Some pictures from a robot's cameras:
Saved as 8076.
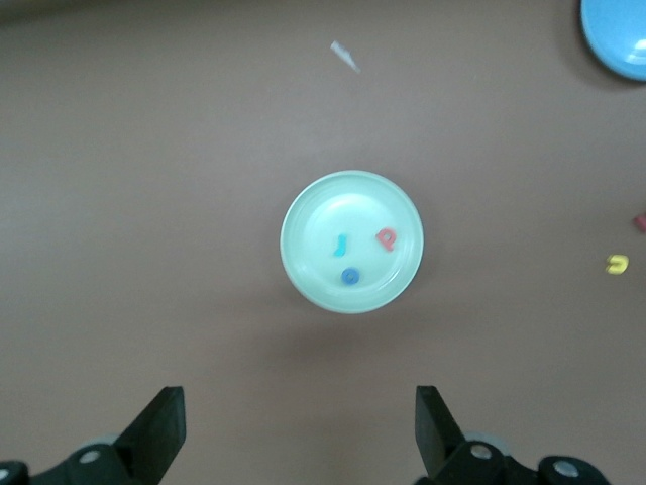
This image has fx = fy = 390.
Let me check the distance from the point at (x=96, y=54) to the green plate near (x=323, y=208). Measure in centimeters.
Estimated: 38.6 centimeters.

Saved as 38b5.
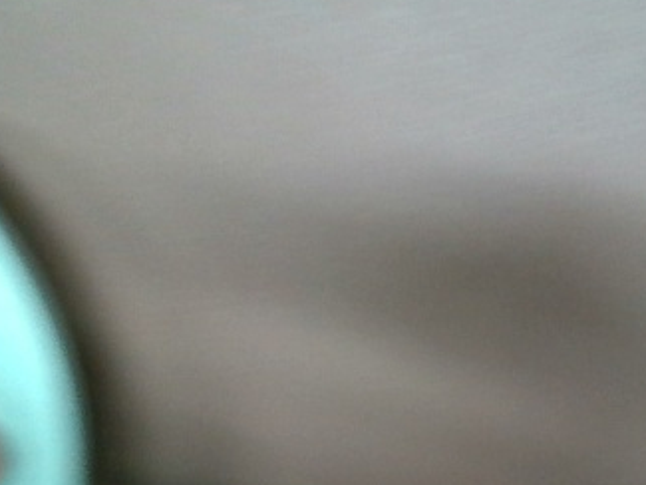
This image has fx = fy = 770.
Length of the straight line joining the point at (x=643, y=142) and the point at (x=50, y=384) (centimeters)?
Roughly 15.3 centimeters in a straight line.

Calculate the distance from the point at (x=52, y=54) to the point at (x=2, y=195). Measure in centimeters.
4.0 centimeters

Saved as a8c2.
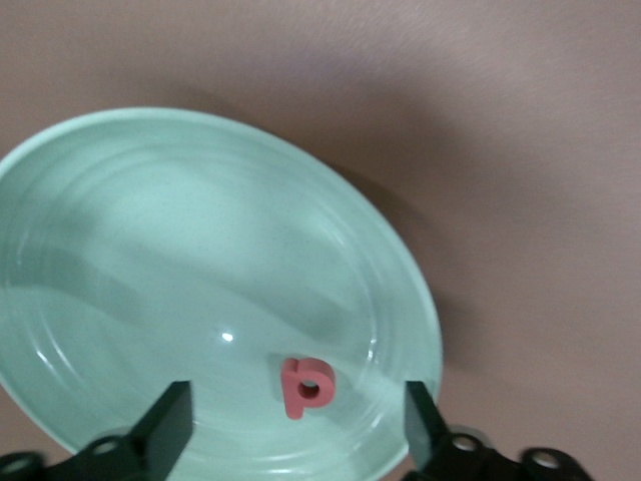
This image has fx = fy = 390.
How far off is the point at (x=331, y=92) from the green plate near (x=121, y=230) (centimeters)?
Straight line: 9.9 centimeters.

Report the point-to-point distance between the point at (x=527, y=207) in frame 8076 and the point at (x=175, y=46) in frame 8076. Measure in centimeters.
I'd say 54.6 centimeters.

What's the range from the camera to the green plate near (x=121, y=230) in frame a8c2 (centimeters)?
The camera is 15.6 centimeters from the green plate near (x=121, y=230) in frame a8c2.

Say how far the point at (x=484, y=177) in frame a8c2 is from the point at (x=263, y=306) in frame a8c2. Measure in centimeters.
I get 10.2 centimeters.

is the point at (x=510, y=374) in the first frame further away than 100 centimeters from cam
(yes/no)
no

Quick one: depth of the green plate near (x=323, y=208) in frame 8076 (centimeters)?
Looks like 55.6 centimeters.

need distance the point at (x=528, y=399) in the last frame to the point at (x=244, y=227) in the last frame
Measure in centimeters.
My estimate is 15.3 centimeters.

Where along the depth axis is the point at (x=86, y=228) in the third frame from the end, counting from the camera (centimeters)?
Approximately 57.2 centimeters.

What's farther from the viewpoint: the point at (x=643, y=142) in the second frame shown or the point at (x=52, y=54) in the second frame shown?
The farther one is the point at (x=52, y=54) in the second frame shown.

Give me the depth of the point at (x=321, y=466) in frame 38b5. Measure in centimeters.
It's roughly 20.7 centimeters from the lens.

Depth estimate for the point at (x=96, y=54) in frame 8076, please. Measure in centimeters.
54.4 centimeters.

